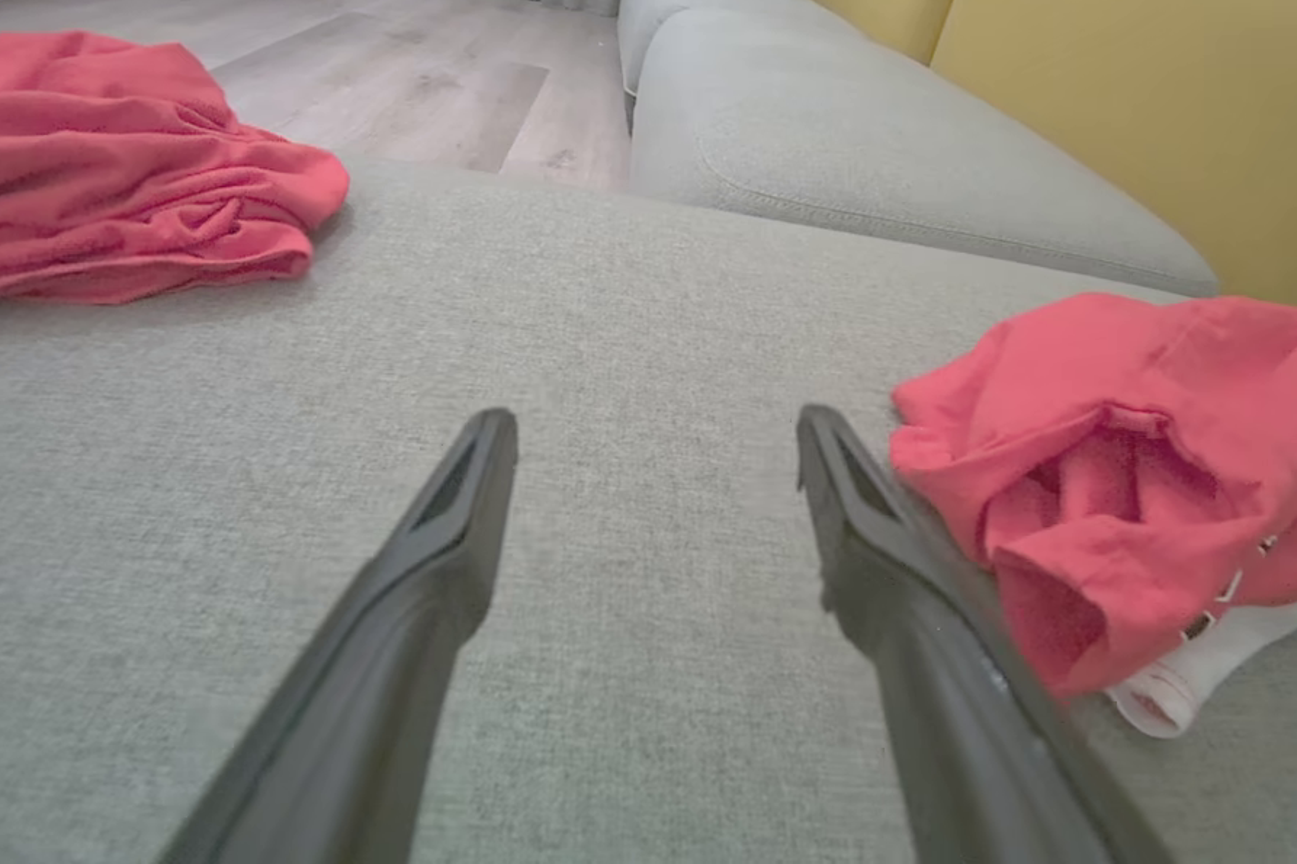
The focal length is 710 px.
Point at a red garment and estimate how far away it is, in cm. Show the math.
Pixel: (1139, 437)
Edge pixels: (1152, 305), (1286, 603)
Size in pixels = sqrt((1286 - 1152)**2 + (603 - 305)**2) = 327 px
Physical size ~ 9.5 cm
Depth = focal length * physical size / size in pixels = 710 * 9.5 / 327 = 20.6 cm
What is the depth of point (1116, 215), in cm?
69.8
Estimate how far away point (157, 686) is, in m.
0.143
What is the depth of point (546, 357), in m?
0.250
